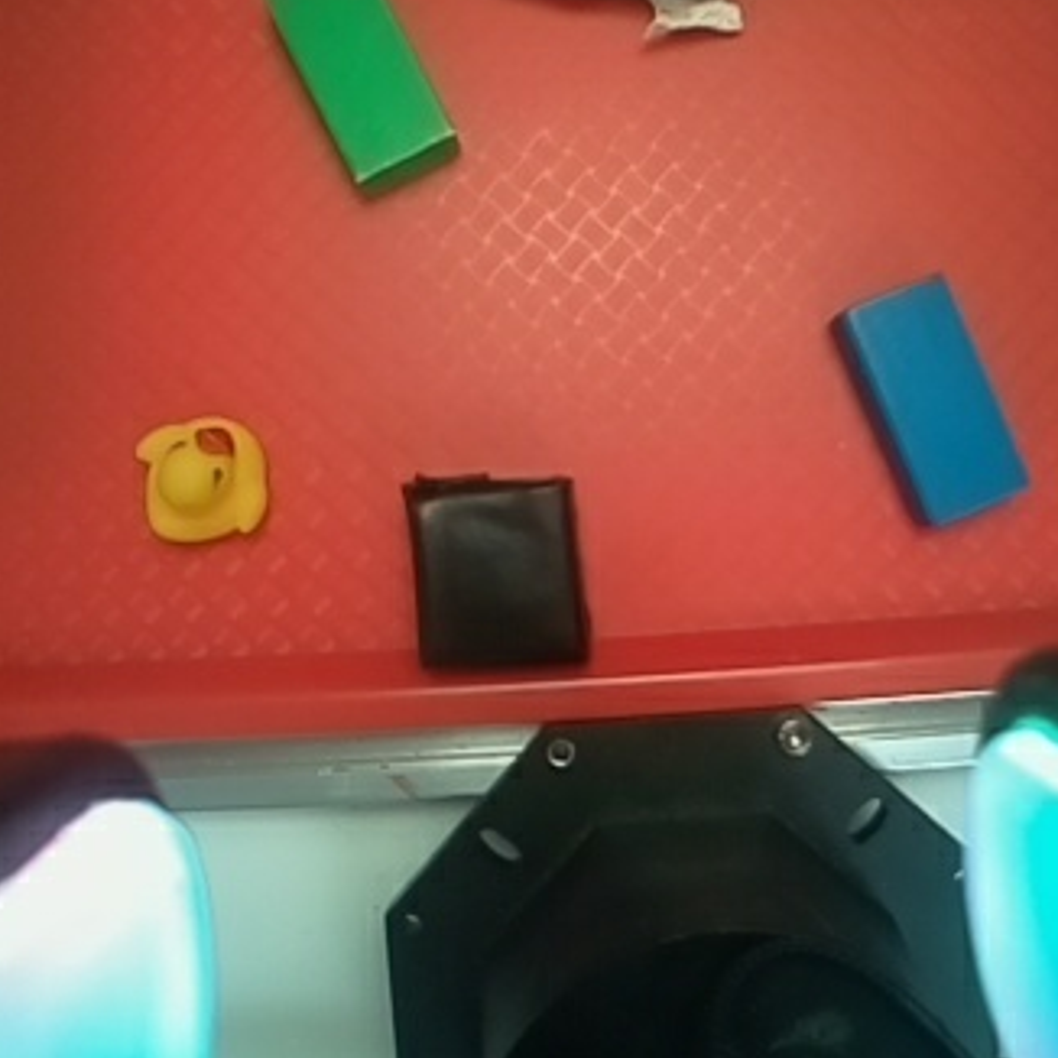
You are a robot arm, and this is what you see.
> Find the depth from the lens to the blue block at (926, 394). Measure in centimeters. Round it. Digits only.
29
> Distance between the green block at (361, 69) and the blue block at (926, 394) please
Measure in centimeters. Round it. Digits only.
18
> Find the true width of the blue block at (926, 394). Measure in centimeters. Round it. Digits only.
4
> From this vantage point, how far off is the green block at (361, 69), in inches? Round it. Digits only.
12
